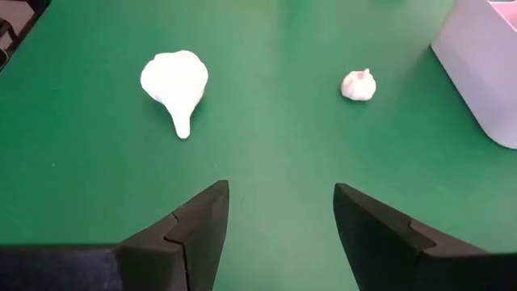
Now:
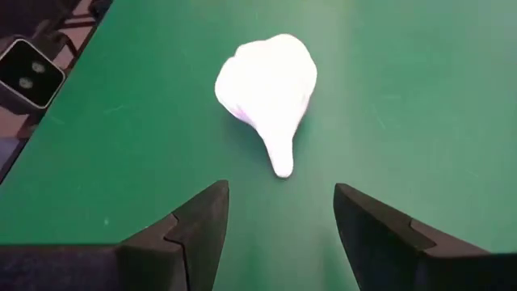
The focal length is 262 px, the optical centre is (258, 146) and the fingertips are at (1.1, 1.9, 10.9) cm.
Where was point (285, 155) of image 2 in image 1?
[185, 124]
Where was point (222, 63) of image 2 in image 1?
[146, 62]
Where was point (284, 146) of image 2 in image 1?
[184, 118]
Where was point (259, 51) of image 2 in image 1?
[169, 60]
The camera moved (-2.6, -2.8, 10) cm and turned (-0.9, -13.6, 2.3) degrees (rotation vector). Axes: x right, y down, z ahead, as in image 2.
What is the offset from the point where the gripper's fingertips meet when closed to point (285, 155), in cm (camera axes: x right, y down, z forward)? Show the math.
Same point in image 1: (185, 124)
Lens distortion: small
With the camera's turn undone = (185, 124) rotated by (0.9, 13.6, -2.3) degrees = (248, 122)
Shift in x = 248 − 285 = -37 px
Pixels from centre = 248 − 258 = -10 px
Depth = (focal length × move right − pixels from centre × move ahead) ÷ shift = (262 × (-2.6) − (-10) × 10) ÷ (-37) = (-681.2 − (-100)) ÷ (-37) = -581.2 ÷ (-37) = 15.7 cm
Right of the camera = (x − centre x) × depth ÷ focal length = (285 − 258) × 15.7 ÷ 262 = 1.6 cm
Down from the camera = (y − centre y) × depth ÷ focal length = (155 − 146) × 15.7 ÷ 262 = 0.5 cm
From the fingertips = (right, down, depth) − fingertips = (1.6, 0.5, 15.7) − (1.1, 1.9, 10.9) = (0.5, -1.4, 4.8) cm
Between the fingers? no
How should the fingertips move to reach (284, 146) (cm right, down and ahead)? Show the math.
Same point in image 1: (184, 118)
Lens distortion: small
With the camera's turn undone = (184, 118) rotated by (0.9, 13.6, -2.3) degrees = (247, 117)
Shift in x = 247 − 284 = -37 px
Pixels from centre = 247 − 258 = -11 px
Depth = (focal length × move right − pixels from centre × move ahead) ÷ shift = (262 × (-2.6) − (-11) × 10) ÷ (-37) = (-681.2 − (-110)) ÷ (-37) = -571.2 ÷ (-37) = 15.4 cm
Right of the camera = (x − centre x) × depth ÷ focal length = (284 − 258) × 15.4 ÷ 262 = 1.5 cm
Down from the camera = (y − centre y) × depth ÷ focal length = (146 − 146) × 15.4 ÷ 262 = 0.0 cm
From the fingertips = (right, down, depth) − fingertips = (1.5, 0.0, 15.4) − (1.1, 1.9, 10.9) = (0.4, -1.9, 4.5) cm
Between the fingers? no
